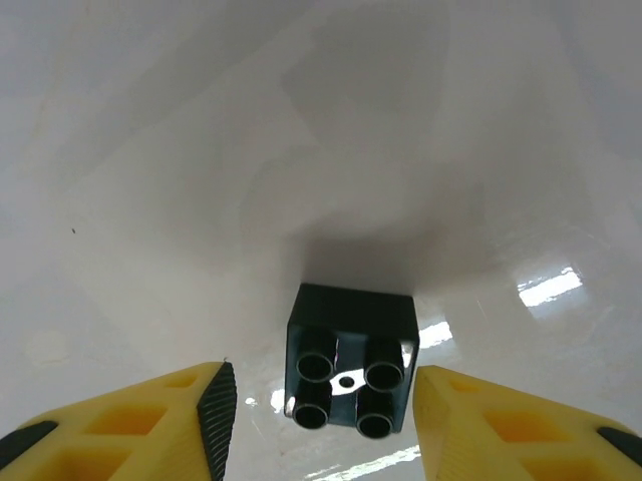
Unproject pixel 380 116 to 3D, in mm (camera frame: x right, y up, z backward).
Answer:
(14, 28, -90)

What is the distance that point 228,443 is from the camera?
91 mm

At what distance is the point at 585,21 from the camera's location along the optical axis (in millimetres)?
78

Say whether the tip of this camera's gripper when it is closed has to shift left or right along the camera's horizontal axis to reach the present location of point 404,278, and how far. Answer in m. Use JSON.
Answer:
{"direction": "right", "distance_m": 0.022}

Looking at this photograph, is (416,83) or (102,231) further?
(102,231)

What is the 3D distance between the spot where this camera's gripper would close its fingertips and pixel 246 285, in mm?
36

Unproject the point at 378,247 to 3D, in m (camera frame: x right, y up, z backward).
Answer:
(0.016, -0.002, -0.103)

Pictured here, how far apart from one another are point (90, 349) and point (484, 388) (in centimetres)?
12.2

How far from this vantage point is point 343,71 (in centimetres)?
8.7

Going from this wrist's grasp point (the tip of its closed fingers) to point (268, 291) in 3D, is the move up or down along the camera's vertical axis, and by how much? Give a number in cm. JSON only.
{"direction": "up", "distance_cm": 1.9}

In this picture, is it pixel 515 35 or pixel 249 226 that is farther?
pixel 249 226

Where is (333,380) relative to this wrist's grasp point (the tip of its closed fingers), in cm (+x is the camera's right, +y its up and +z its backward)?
(0.2, -0.1, -0.4)

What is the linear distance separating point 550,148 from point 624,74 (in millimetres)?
19

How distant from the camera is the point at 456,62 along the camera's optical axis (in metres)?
0.083

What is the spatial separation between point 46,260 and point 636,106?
0.157 meters

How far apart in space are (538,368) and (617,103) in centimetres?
7.2

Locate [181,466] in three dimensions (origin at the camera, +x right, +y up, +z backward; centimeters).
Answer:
(-2.2, -3.7, -6.3)

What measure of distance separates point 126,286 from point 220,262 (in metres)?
0.032

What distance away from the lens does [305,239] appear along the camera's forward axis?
0.105 metres

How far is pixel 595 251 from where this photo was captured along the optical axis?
0.096m

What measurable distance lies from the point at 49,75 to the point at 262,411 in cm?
11.5

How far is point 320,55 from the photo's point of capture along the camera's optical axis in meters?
0.086

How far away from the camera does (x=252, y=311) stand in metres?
0.116

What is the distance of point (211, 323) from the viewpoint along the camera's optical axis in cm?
12.0
